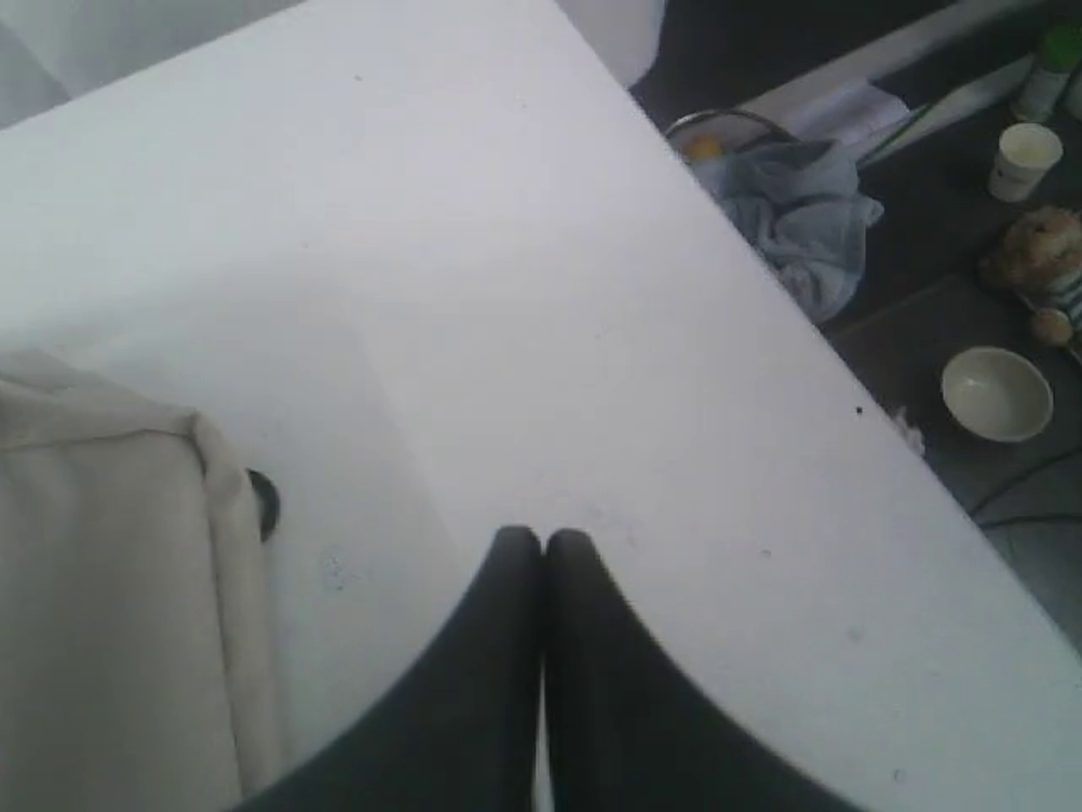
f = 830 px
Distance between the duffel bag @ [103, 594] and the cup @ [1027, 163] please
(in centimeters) 114.4 cm
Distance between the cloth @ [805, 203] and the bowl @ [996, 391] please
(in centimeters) 33.8 cm
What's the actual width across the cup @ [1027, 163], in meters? 0.069 m
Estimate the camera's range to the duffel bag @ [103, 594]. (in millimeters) 273 mm
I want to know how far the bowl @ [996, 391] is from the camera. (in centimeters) 105.4 cm
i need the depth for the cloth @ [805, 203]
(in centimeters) 102.9 cm
